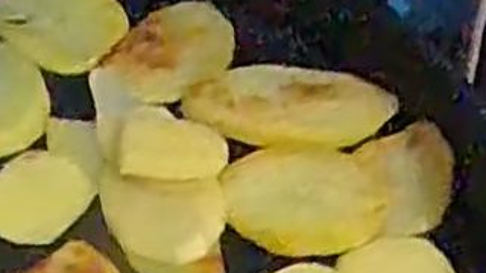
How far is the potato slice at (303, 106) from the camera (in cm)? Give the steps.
Edge pixels: (181, 103), (398, 108)
True size ≈ 8.1 cm
Size in pixels = √((398 - 181)² + (108 - 103)²) = 217 px
Focal length ≈ 1020 px
Distance = focal length · true size / size in pixels = 1020 · 8.1 / 217 = 38.1 cm
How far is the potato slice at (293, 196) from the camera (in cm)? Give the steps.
Edge pixels: (225, 202), (385, 202)
True size ≈ 5.5 cm
Size in pixels = 385 - 225 = 160 px
Distance = focal length · true size / size in pixels = 1020 · 5.5 / 160 = 35.1 cm
